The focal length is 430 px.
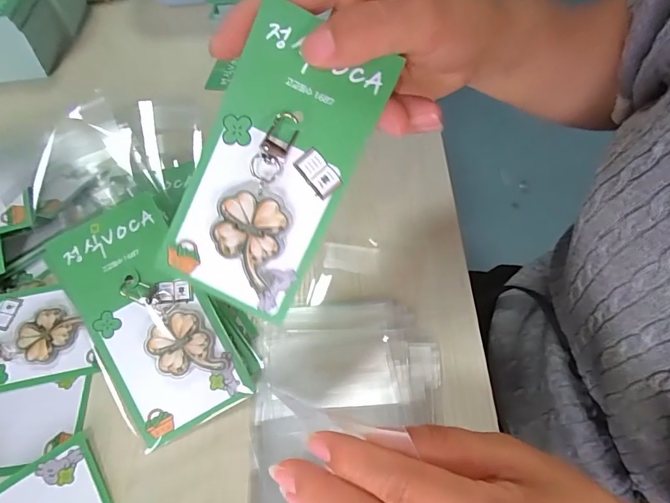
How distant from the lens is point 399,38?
17.5cm

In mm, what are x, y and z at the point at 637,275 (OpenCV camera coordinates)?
(147, 12, 209)

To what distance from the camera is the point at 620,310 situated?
0.223 m

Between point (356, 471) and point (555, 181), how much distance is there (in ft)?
3.998

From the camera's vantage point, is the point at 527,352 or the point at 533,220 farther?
the point at 533,220

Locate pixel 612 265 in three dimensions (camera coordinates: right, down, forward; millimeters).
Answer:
(142, 7, 220)

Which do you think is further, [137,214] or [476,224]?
[476,224]

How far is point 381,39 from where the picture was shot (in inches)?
6.81

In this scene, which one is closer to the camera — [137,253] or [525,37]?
[525,37]

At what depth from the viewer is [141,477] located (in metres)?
0.228

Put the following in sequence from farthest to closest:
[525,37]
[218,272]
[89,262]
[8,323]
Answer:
[8,323]
[89,262]
[525,37]
[218,272]

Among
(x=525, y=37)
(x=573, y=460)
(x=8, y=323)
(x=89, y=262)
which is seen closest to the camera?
(x=525, y=37)

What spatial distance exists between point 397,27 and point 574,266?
175 mm

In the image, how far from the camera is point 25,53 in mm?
402

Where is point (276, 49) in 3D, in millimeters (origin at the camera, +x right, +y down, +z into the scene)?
(-25, -87, 184)

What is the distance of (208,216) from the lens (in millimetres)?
193

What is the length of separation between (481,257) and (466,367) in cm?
105.5

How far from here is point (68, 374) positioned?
10.23 inches

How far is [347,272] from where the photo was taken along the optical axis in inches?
11.25

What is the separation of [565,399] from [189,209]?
295mm

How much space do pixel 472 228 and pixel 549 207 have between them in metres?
0.214

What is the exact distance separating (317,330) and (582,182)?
1.152m

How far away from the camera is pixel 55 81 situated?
426 millimetres
